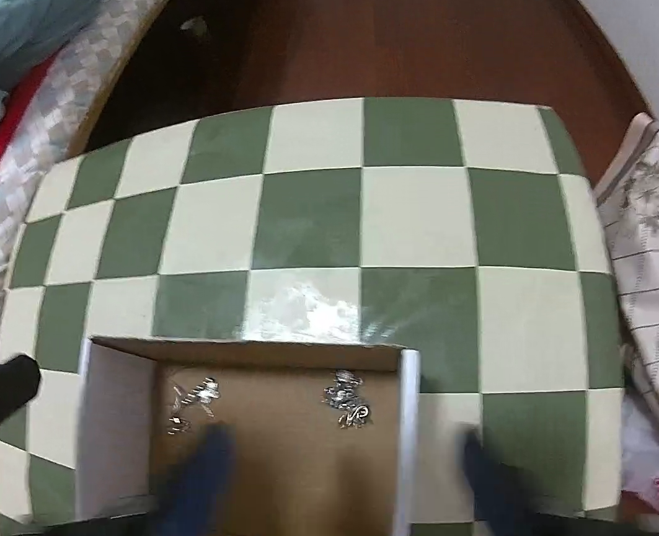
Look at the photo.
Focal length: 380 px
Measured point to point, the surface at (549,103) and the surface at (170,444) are 42.6 inches apart.
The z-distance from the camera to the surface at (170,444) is 8.9 inches.
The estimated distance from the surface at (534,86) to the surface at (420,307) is 38.0 inches.
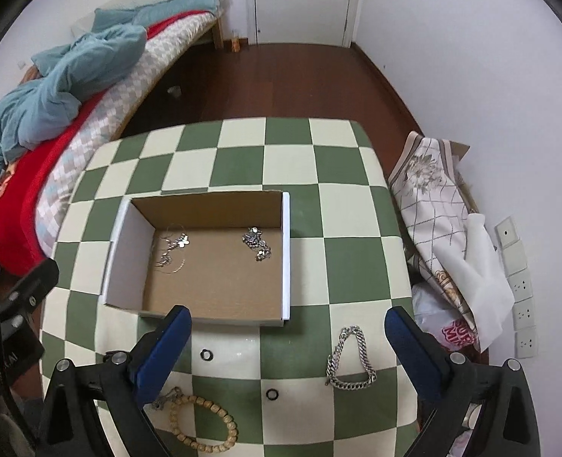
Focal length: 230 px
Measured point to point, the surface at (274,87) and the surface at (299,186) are 48.0 inches apart.
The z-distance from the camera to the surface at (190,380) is 8.0 inches.
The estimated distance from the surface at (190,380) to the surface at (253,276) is 5.6 inches.
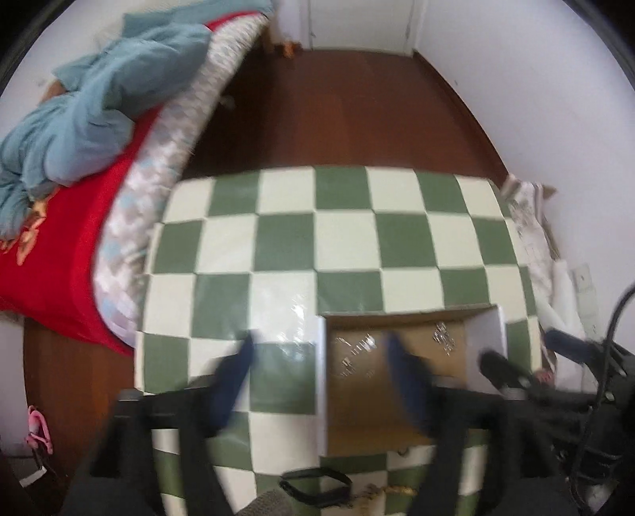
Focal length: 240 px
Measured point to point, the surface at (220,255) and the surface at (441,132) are 49.5 inches apart.
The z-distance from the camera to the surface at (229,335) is 10.1 inches.
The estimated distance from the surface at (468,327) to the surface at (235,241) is 12.1 inches.
